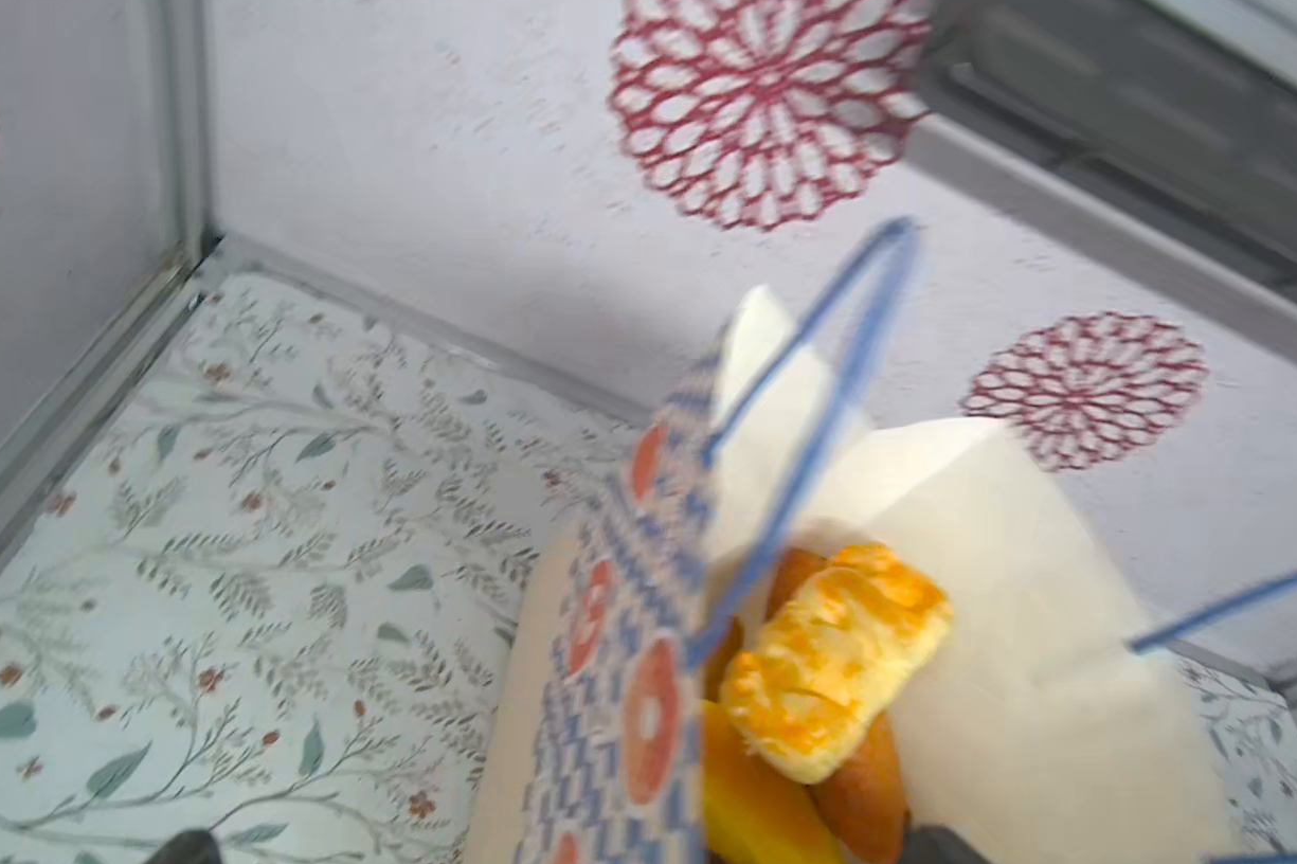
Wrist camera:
Prompt: Nudging the orange-brown pastry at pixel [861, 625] so it sits further from the image's vertical centre line means moving it which way, right or left?
Response: right

Prompt: Sharing only one half of the picture, right or left, which half would mostly leave out the bag at pixel [1045, 731]?
Response: left

